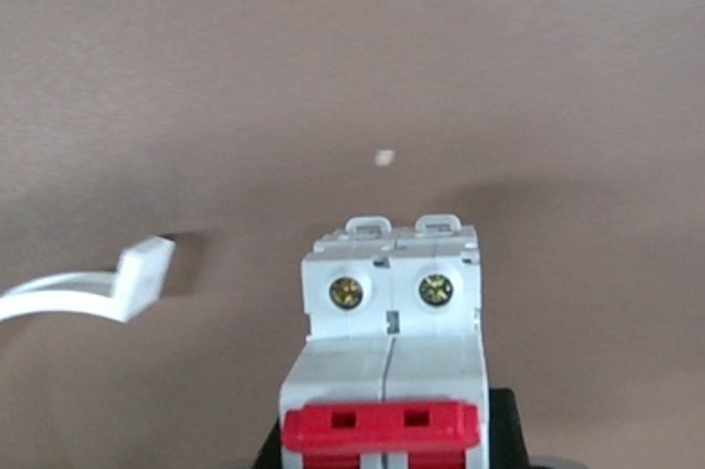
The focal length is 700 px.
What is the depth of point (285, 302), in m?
0.212
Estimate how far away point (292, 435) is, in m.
0.119
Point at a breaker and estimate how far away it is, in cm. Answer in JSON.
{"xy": [383, 401], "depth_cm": 12.3}
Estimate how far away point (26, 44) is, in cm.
20.5
